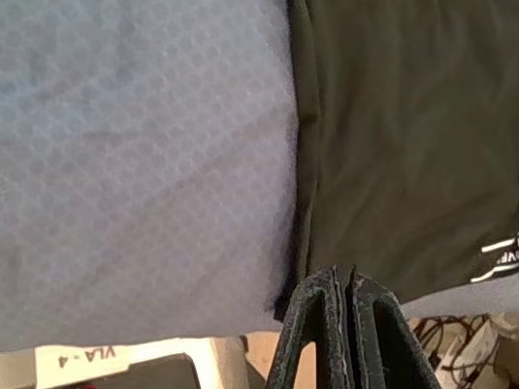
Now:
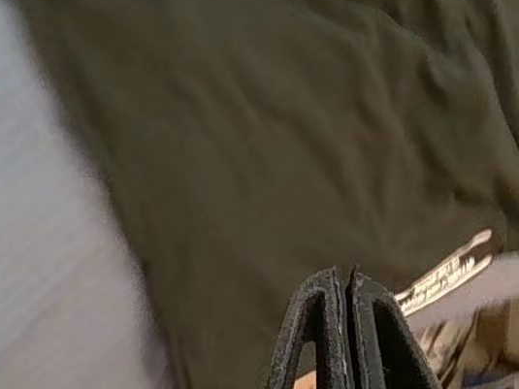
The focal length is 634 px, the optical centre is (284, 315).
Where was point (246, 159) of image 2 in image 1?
[430, 59]
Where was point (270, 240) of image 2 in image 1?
[427, 153]
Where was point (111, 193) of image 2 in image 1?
[311, 48]
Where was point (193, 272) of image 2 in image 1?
[358, 160]
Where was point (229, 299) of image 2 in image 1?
[379, 202]
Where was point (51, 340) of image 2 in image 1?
[216, 192]
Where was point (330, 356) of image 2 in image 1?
on the gripper
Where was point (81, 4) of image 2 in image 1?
out of view
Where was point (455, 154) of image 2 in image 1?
out of view
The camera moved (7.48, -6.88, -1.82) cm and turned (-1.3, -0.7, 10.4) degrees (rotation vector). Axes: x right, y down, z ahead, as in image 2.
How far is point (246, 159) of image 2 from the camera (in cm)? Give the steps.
In image 1: (430, 59)
Lens distortion: small
With the camera's turn undone = (430, 59) rotated by (1.3, 0.7, -10.4) degrees = (389, 18)
Parallax in x = 389 - 246 = 143 px
Pixels from centre = 389 - 284 = 105 px
Depth = (focal length * move right - pixels from centre * move ahead) / parallax = (634 * 7.48 - 105 * (-1.82)) / 143 = (4742.32 - (-191.1)) / 143 = 4933.42 / 143 = 34.5 cm
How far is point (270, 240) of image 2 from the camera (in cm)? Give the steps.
In image 1: (427, 153)
Lens distortion: small
With the camera's turn undone = (427, 153) rotated by (1.3, 0.7, -10.4) degrees = (403, 113)
Parallax in x = 403 - 270 = 133 px
Pixels from centre = 403 - 284 = 119 px
Depth = (focal length * move right - pixels from centre * move ahead) / parallax = (634 * 7.48 - 119 * (-1.82)) / 133 = (4742.32 - (-216.58)) / 133 = 4958.9 / 133 = 37.3 cm
